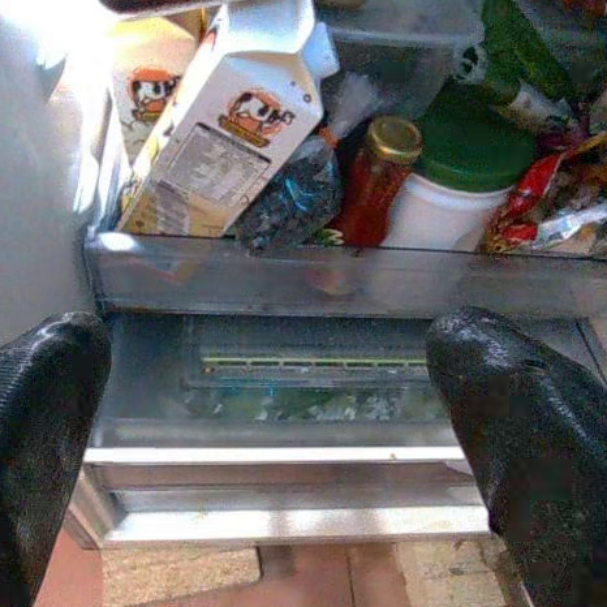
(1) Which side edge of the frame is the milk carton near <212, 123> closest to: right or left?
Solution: left
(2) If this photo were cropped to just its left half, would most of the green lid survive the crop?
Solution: no
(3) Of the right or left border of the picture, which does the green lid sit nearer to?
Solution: right
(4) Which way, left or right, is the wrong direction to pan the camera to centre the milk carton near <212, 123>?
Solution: right
